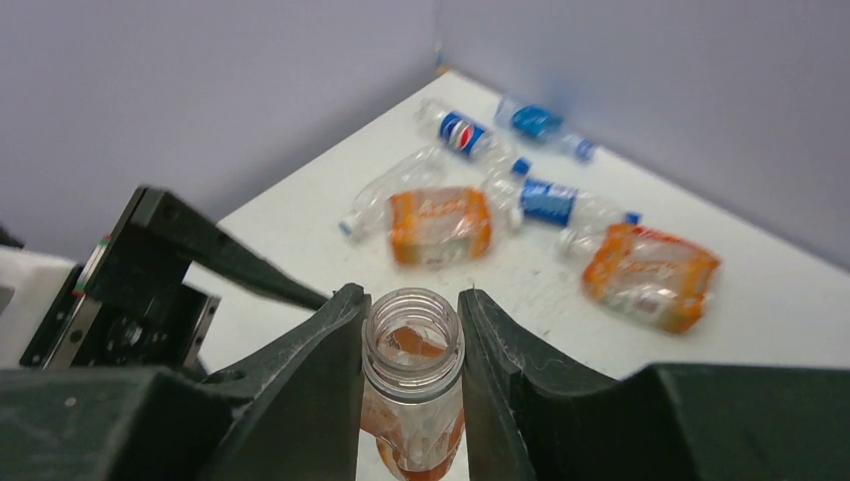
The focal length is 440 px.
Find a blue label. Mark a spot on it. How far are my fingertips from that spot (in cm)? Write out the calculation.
Where the fingertips would meet: pixel (413, 293), depth ≈ 14.9 cm
Blue label: pixel (461, 132), depth ≈ 73.8 cm
Ahead = object depth − fingertip depth = 73.8 − 14.9 = 58.9 cm
Right of the fingertips ≈ 7.0 cm
Down from the fingertips ≈ -20.0 cm
Straight-line distance = √(ahead² + right² + down²) = √(58.9² + 7.0² + (-20.0)²) = 62.6 cm
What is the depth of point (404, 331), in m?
0.13
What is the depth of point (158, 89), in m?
0.60
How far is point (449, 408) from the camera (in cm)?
12.5
